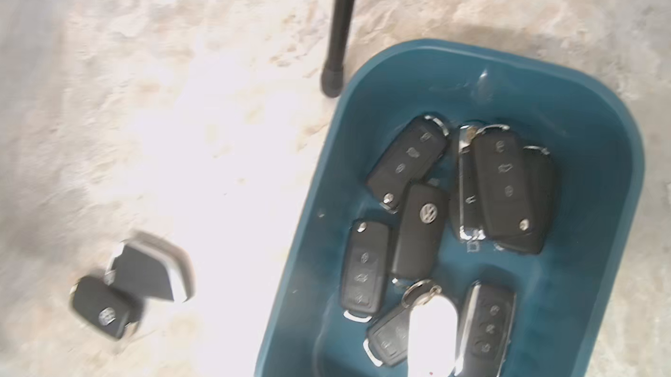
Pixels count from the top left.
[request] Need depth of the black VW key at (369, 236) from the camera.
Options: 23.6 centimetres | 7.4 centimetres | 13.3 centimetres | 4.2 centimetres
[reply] 23.6 centimetres
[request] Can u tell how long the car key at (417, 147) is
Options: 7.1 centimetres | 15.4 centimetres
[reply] 7.1 centimetres
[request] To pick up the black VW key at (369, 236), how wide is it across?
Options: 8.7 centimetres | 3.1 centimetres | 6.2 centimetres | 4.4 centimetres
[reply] 3.1 centimetres
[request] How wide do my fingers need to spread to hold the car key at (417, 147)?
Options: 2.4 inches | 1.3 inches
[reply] 1.3 inches
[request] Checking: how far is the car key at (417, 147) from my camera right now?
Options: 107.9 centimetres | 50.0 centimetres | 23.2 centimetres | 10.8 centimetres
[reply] 23.2 centimetres
